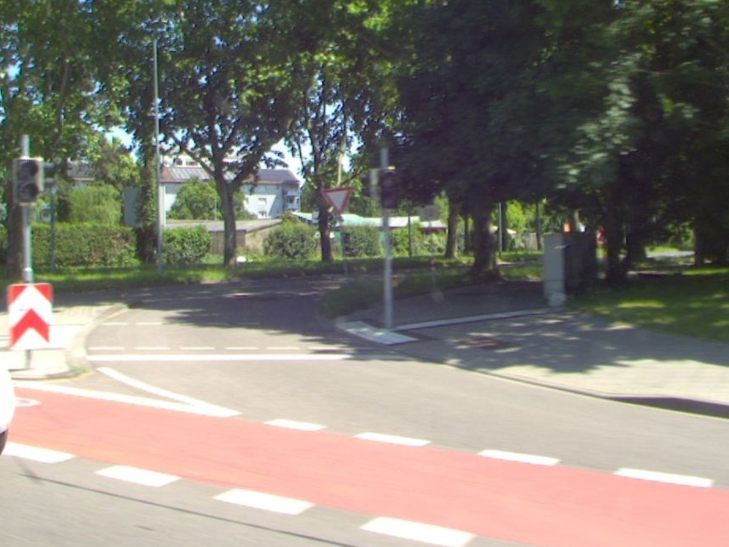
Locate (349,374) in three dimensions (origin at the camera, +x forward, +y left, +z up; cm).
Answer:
(1071, 21, -123)

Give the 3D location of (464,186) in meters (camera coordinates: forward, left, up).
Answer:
(18.45, -2.17, 1.84)

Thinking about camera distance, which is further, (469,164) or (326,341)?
(469,164)

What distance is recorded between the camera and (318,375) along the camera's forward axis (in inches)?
408

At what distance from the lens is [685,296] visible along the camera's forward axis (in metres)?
18.0

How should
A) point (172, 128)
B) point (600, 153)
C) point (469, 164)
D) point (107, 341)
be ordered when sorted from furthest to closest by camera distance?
point (172, 128) > point (469, 164) > point (600, 153) > point (107, 341)

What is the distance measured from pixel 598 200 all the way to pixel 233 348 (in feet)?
41.6

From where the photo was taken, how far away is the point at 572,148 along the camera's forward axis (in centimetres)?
1552

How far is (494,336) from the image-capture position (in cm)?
1445

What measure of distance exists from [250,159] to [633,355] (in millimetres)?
31003

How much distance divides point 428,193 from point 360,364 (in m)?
9.77

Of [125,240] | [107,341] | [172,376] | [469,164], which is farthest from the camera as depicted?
[125,240]

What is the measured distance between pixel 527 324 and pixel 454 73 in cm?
726

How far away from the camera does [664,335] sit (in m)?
13.1

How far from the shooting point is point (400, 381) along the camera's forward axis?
33.2ft

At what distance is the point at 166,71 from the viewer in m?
35.5

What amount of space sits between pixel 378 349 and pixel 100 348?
4.44 metres

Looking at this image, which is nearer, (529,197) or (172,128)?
(529,197)

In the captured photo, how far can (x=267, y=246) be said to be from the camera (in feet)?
221

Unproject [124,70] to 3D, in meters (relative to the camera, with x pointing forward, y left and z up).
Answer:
(40.98, 12.03, 9.78)

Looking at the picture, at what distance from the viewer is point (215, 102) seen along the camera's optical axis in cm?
4318

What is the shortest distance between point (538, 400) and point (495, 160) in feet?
30.7
